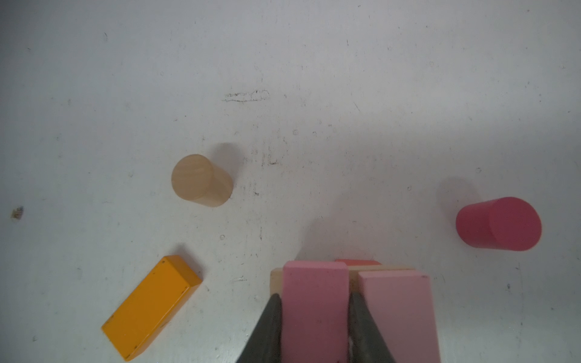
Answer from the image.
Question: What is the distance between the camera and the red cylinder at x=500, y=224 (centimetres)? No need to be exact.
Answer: 12 cm

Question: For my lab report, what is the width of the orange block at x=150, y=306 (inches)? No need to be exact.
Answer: 1 in

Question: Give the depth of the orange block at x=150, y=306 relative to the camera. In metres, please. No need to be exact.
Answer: 0.13 m

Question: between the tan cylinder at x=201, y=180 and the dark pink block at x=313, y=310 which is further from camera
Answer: the tan cylinder

